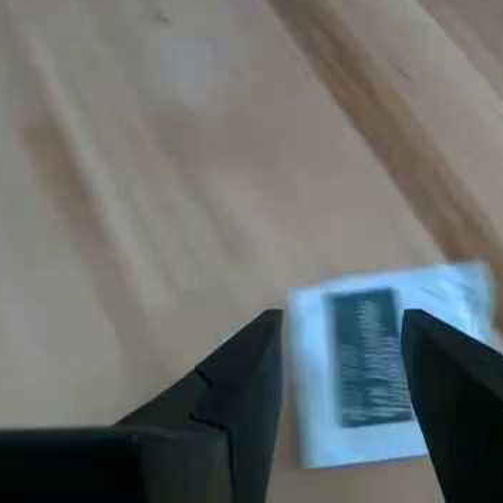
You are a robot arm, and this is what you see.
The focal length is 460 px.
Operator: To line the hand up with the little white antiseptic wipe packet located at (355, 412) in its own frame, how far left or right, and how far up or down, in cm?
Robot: right 0.4 / down 3.1
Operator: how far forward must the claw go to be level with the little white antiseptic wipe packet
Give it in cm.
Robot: 0.7
